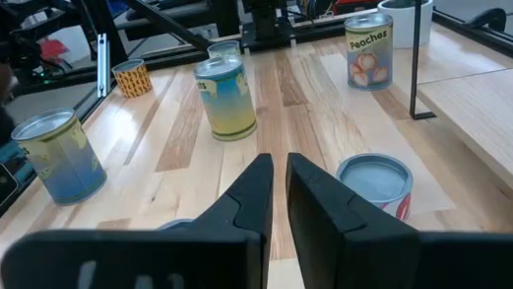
how much do we shift the wrist sideways to center the fingers on the silver-topped can at [368, 27]
Answer: Right: 6.1 inches.
Distance from the jaw tips to the silver-topped can at [368, 27] along the approach axis?
Answer: 14.2 inches.
